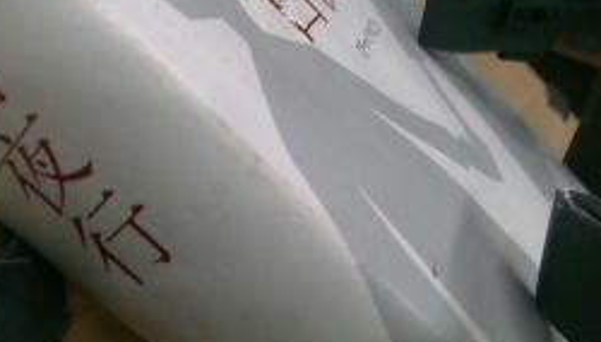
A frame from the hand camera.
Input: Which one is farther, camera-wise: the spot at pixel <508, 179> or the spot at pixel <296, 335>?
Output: The farther one is the spot at pixel <508, 179>.
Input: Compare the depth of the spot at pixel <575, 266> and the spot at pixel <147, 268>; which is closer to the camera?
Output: Should be the spot at pixel <147, 268>.
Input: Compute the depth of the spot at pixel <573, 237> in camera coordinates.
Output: The camera is 3 inches from the spot at pixel <573, 237>.
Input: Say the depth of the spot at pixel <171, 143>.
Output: Roughly 2 inches from the viewpoint.
